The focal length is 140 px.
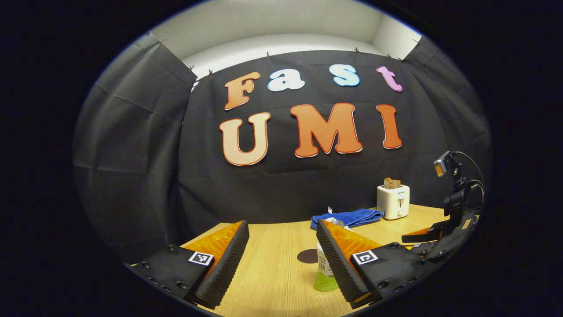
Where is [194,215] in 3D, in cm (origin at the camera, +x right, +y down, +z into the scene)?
(-53.3, 37.5, 68.7)

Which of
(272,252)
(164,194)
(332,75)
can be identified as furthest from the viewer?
(332,75)

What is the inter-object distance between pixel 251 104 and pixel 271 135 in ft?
0.897

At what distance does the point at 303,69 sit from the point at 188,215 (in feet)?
4.297

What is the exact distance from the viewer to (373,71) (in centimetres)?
64.1

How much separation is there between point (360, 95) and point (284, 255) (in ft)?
3.096

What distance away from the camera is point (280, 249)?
0.380 metres

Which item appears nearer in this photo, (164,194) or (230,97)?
(164,194)

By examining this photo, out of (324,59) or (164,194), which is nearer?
(164,194)

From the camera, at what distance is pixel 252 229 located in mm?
589

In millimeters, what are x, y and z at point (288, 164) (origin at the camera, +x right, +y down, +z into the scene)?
(35, 15, 662)

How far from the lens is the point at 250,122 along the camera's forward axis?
0.727m

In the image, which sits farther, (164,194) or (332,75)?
(332,75)

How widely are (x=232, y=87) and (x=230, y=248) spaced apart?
102.4 centimetres

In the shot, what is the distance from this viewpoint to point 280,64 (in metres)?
0.785

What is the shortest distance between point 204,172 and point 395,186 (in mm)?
991

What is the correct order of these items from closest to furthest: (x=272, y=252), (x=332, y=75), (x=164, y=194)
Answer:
1. (x=272, y=252)
2. (x=164, y=194)
3. (x=332, y=75)

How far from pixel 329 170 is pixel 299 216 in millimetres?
295

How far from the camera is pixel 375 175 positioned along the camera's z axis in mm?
612

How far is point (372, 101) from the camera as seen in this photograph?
634mm

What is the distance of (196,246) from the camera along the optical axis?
74 mm

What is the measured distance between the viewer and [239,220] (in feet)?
2.192

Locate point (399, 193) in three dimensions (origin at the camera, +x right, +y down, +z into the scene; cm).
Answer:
(48.2, 14.7, 40.8)
